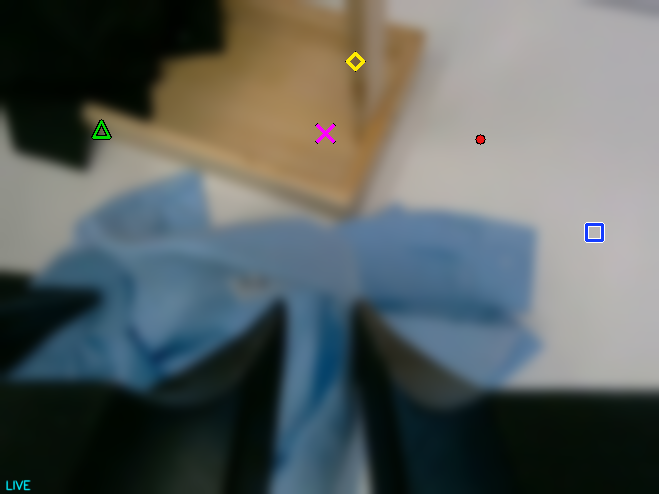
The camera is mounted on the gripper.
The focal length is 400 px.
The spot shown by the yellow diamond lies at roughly 14 inches from the camera.
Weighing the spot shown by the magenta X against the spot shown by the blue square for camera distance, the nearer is the spot shown by the blue square.
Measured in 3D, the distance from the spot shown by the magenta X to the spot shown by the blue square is 13 inches.
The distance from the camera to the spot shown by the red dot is 19 inches.
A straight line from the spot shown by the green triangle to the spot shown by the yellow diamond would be 14 inches long.
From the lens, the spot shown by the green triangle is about 20 inches away.
